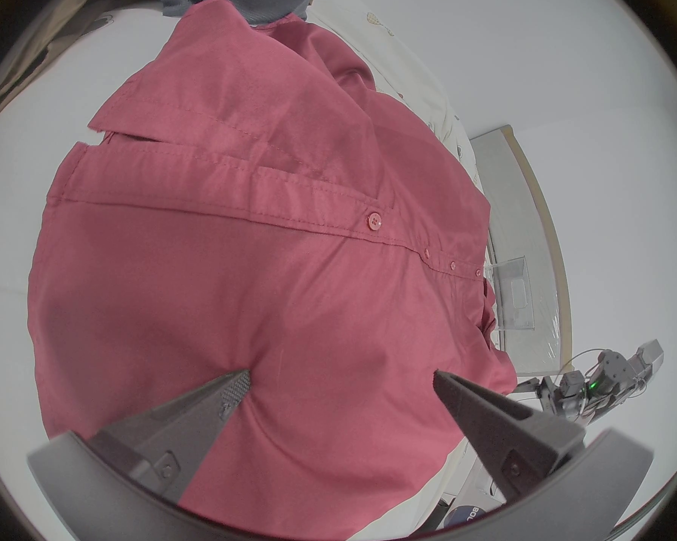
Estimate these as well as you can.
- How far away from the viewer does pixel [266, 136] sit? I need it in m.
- 0.080m
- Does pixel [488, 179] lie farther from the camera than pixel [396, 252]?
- yes
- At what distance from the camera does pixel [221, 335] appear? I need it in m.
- 0.072m
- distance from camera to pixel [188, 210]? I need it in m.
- 0.062m
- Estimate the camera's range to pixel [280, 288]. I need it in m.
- 0.087m
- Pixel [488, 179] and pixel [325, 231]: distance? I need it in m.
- 1.352m
